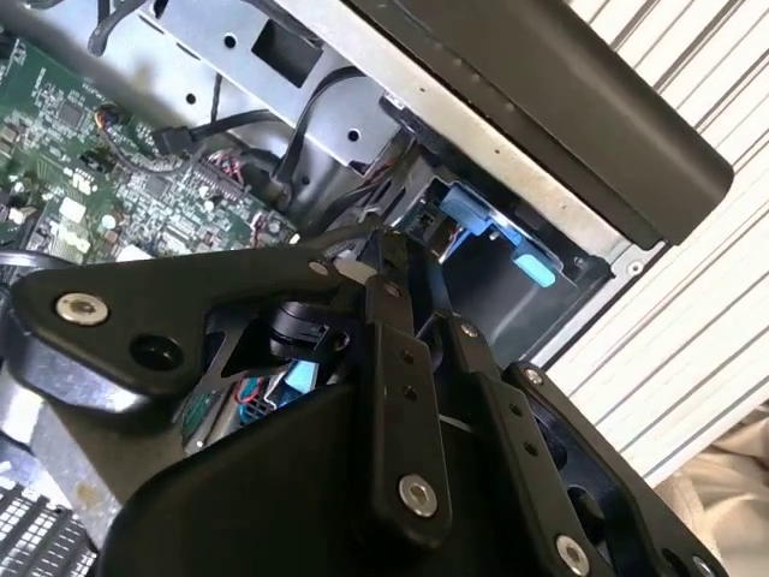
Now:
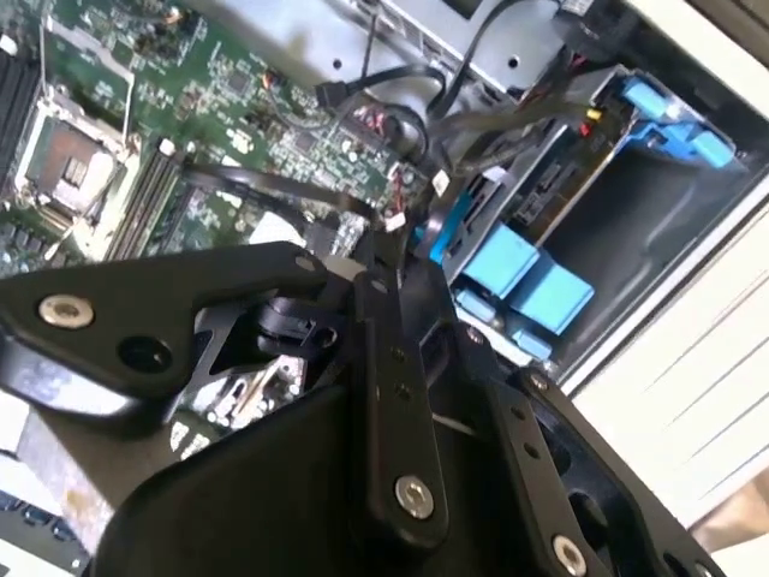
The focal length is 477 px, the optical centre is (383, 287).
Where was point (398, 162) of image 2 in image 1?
[261, 211]
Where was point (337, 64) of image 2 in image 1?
[190, 99]
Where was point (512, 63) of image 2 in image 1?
[352, 135]
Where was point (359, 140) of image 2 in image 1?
[217, 186]
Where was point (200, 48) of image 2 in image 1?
[19, 73]
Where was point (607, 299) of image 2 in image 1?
hidden
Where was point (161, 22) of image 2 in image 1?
out of view
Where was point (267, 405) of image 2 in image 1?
hidden
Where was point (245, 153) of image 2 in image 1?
[88, 194]
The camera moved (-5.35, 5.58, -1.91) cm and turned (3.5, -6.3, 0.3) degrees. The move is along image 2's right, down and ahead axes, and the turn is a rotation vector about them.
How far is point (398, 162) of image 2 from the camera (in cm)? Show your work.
In image 1: (261, 211)
Lens distortion: small
With the camera's turn undone = (261, 211) rotated by (-3.5, 6.3, -0.3) degrees = (316, 242)
Disparity in x = 316 − 398 = -82 px
Pixels from centre = 316 − 383 = -67 px
Depth = (focal length × move right − pixels from centre × move ahead) / disparity = (477 × (-5.35) − (-67) × (-1.91)) / (-82) = (-2551.95 − 127.97) / (-82) = -2679.92 / (-82) = 32.7 cm
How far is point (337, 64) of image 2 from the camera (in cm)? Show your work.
In image 1: (190, 99)
Lens distortion: small
With the camera's turn undone = (190, 99) rotated by (-3.5, 6.3, -0.3) degrees = (251, 139)
Disparity in x = 251 − 337 = -86 px
Pixels from centre = 251 − 383 = -132 px
Depth = (focal length × move right − pixels from centre × move ahead) / disparity = (477 × (-5.35) − (-132) × (-1.91)) / (-86) = (-2551.95 − 252.12) / (-86) = -2804.07 / (-86) = 32.6 cm
